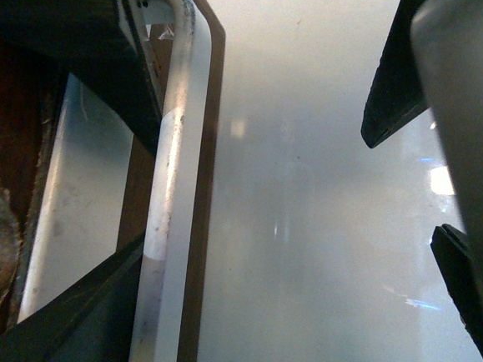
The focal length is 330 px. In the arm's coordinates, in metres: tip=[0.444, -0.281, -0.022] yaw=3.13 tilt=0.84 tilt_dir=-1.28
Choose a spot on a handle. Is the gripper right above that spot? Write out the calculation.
Handle: at (168, 178)
Where the gripper would land: (338, 249)
Gap right in the picture ≈ -0.026 m
Gap up in the picture ≈ 0.012 m
Picture right, in the arm's axes = (cos(yaw), sin(yaw)) = (cos(3.13), sin(3.13)) = (-1.000, 0.012)
Picture up, in the arm's axes = (-sin(yaw), cos(yaw)) = (-0.012, -1.000)
Move = gap right × picture right + gap up × picture up = -0.026 × (-1.000, 0.012) + 0.012 × (-0.012, -1.000) = (0.026, -0.012) m
Target = tip + move = (0.444, -0.281) + (0.026, -0.012) = (0.470, -0.293) m
Length of the move = √(0.026² + (-0.012)²) = 0.029 m
Lined up (within 0.02 m)? 0.029 ≥ 0.02, so no
